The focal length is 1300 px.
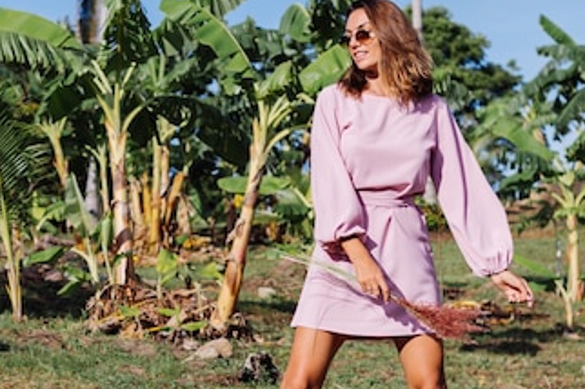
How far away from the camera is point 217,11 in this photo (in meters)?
13.1

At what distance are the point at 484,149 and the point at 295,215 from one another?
1621 centimetres

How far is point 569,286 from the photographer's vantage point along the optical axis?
1499cm

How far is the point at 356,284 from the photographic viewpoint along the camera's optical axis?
183 inches

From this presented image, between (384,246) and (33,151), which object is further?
(33,151)

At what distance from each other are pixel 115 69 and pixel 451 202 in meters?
8.61

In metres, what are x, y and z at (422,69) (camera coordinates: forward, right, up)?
(4.74, 0.46, 0.44)

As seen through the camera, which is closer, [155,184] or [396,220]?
[396,220]

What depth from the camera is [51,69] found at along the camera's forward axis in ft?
44.4

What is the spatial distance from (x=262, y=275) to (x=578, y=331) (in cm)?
523

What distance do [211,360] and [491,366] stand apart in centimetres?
260

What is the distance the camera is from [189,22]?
41.5 ft

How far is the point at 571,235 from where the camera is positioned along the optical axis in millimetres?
15916

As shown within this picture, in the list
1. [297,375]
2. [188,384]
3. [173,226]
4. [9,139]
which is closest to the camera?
[297,375]

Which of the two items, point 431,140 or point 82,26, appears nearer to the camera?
point 431,140

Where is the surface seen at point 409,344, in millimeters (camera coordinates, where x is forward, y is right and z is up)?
(4648, 416, -533)

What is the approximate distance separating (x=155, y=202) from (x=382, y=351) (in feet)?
23.9

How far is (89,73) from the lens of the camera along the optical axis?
43.8ft

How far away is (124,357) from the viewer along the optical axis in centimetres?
1124

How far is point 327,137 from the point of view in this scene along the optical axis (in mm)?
4745

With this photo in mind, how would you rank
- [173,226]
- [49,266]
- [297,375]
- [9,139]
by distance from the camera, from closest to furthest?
1. [297,375]
2. [9,139]
3. [49,266]
4. [173,226]

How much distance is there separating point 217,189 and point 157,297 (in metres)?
10.4

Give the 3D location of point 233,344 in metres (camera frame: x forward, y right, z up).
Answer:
(12.17, -0.55, -1.40)
